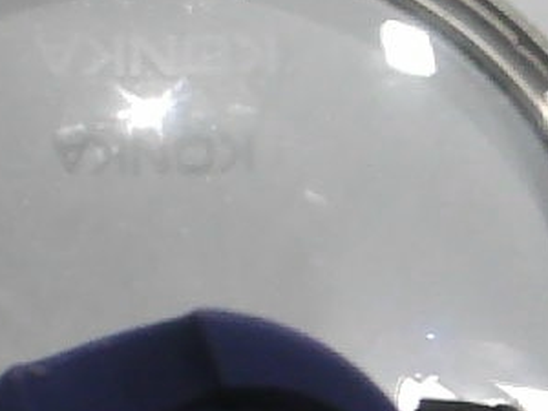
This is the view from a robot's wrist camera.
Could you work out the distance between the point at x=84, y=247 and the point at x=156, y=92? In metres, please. About 0.029 m.
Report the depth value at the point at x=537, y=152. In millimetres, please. About 161 mm.
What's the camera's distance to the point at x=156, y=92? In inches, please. About 6.0 in.
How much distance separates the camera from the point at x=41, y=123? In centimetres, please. About 14.9 cm.
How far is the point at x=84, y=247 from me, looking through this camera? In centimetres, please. About 15.2 cm.
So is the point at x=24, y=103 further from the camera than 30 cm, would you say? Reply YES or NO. NO.
